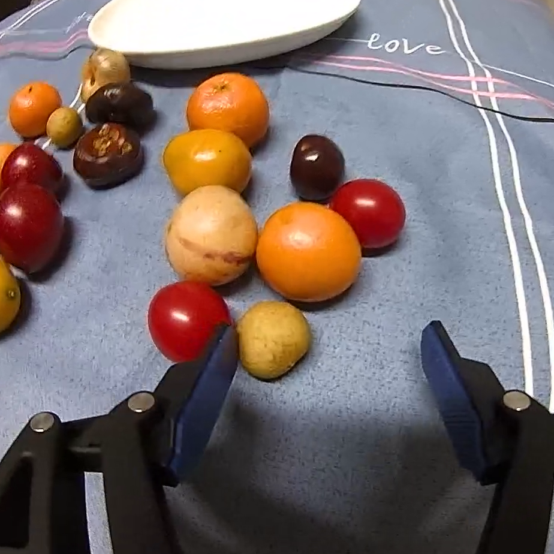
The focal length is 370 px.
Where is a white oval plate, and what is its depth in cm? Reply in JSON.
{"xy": [247, 10], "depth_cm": 31.6}
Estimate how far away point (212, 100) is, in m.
0.172
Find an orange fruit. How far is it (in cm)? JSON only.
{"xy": [307, 251], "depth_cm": 12.6}
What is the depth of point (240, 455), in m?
0.108
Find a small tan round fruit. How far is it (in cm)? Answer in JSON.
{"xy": [274, 332], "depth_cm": 11.9}
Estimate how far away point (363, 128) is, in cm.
21.4
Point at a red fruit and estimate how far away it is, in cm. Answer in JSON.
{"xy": [184, 316], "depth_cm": 11.5}
